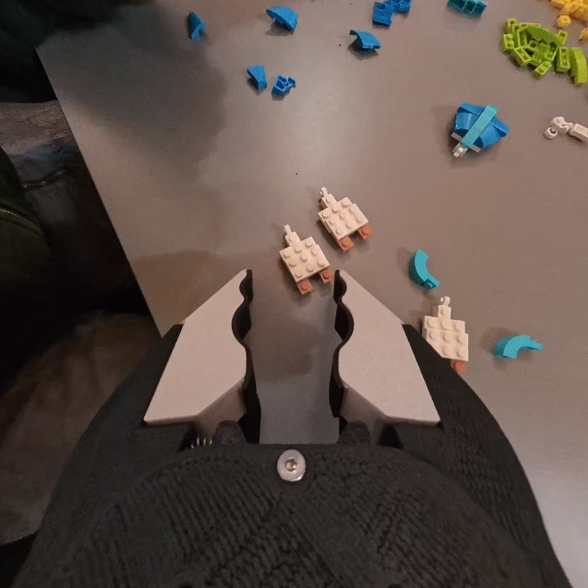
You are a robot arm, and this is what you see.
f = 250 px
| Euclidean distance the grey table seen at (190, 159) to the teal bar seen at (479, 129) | 21.1 cm |
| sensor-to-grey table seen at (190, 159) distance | 18.0 cm |
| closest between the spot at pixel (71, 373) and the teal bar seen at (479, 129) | the teal bar seen at (479, 129) |
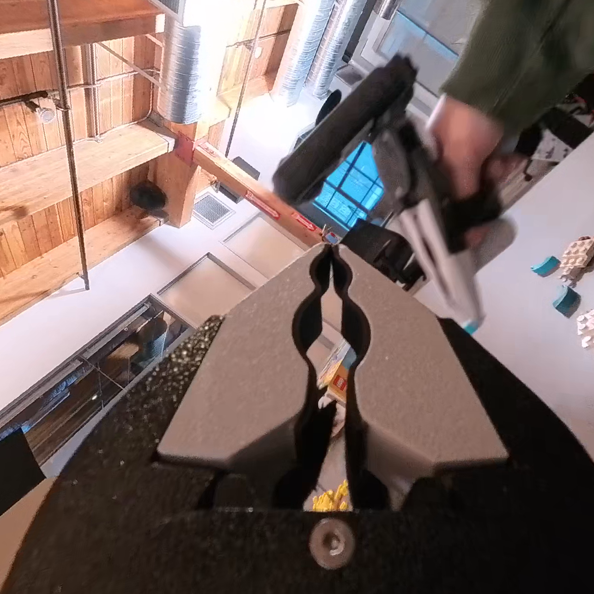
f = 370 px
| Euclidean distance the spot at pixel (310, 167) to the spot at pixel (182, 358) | 19.0 cm |
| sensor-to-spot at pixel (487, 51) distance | 19.1 cm |
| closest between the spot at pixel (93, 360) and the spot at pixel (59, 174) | the spot at pixel (59, 174) |
